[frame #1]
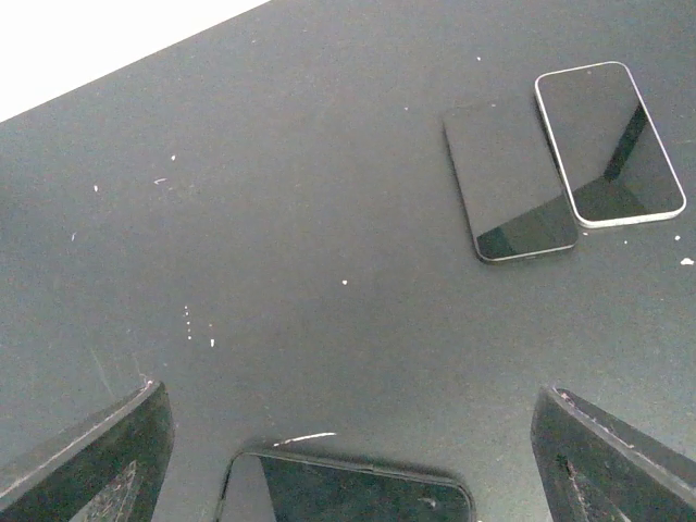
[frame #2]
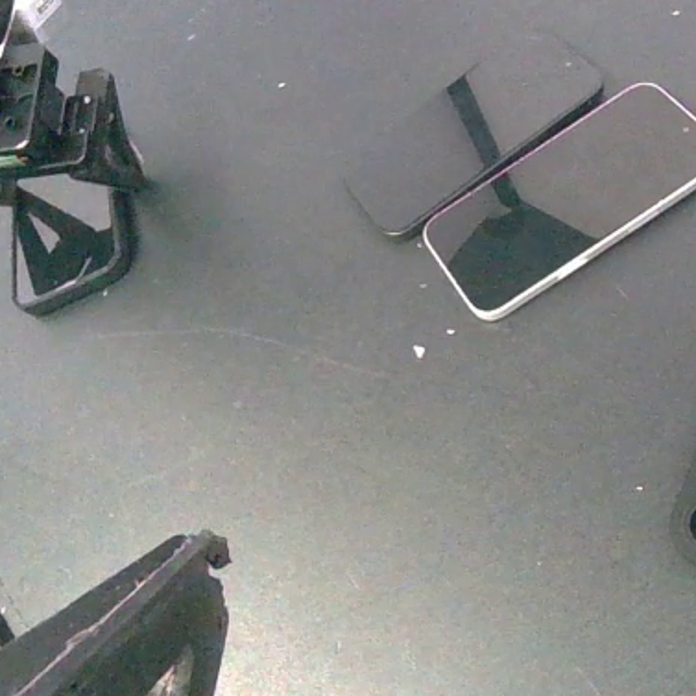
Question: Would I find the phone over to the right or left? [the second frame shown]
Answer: right

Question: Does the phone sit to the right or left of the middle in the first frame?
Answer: right

